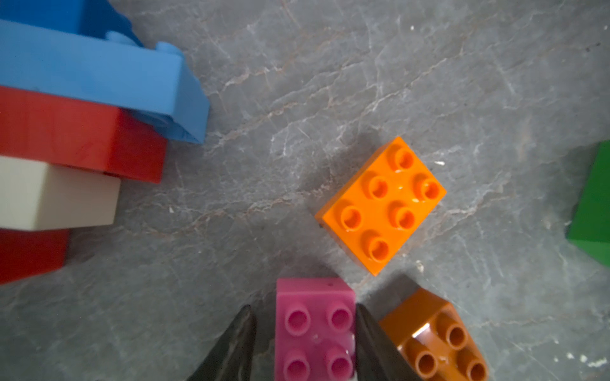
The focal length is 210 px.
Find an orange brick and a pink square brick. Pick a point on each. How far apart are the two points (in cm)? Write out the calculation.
Orange brick: at (376, 212), depth ≈ 8.9 cm
Pink square brick: at (316, 302), depth ≈ 8.4 cm
Difference in the image plane ≈ 4.1 cm
Depth difference = 8.9 - 8.4 = 0.5 cm
Total distance = √(difference in the image plane² + depth difference²) = √(4.1² + 0.5²) = 4.1 cm
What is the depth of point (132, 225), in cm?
9.4
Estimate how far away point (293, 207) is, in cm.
10.3
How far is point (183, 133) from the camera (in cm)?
9.6
